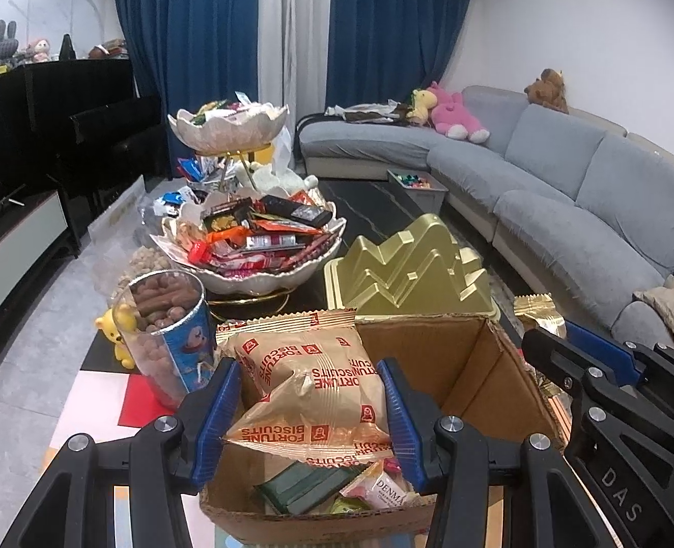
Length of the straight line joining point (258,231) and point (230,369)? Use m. Somewhere around 0.32 m.
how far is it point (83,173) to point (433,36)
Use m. Somewhere around 2.73 m.
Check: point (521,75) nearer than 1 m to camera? nope
